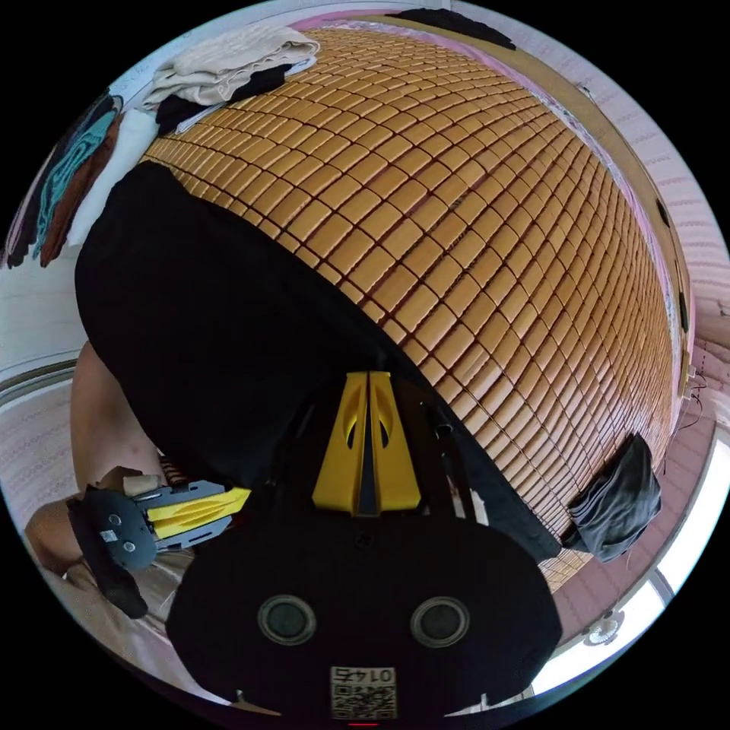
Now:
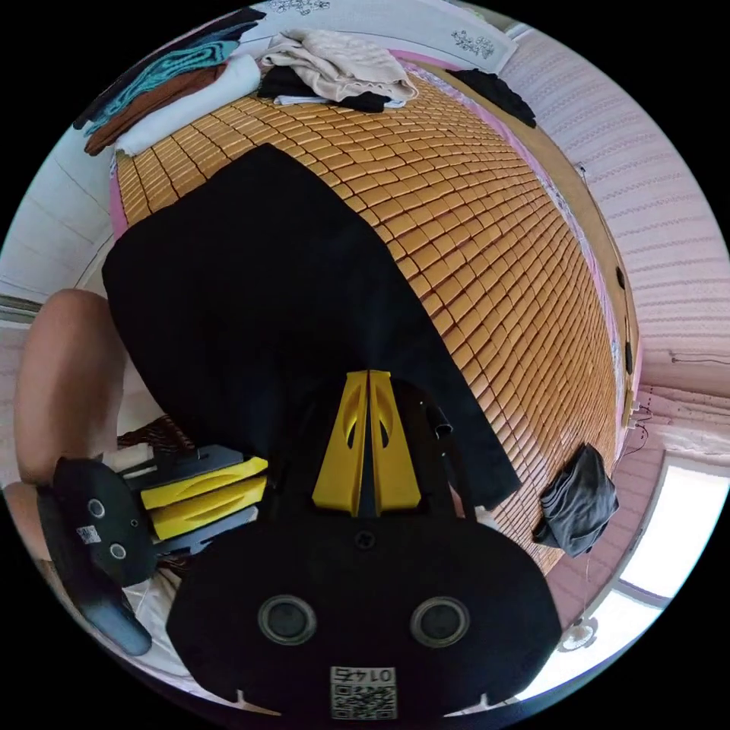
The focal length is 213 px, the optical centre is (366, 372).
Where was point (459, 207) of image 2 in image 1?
[405, 155]
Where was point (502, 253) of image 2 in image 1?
[488, 202]
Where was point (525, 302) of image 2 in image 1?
[540, 265]
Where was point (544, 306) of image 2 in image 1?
[574, 264]
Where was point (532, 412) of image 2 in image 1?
[557, 418]
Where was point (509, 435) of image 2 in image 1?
[518, 453]
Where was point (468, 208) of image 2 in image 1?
[421, 151]
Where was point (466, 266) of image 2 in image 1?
[424, 240]
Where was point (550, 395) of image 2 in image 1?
[587, 387]
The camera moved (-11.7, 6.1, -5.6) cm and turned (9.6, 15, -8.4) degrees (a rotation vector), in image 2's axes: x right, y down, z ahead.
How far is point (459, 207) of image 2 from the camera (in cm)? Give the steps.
Same point in image 1: (405, 155)
Lens distortion: too large to triangulate
Depth ~ 25.1 cm
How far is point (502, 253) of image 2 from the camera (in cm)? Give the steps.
Same point in image 1: (488, 202)
Lens distortion: too large to triangulate
Depth ~ 27.7 cm
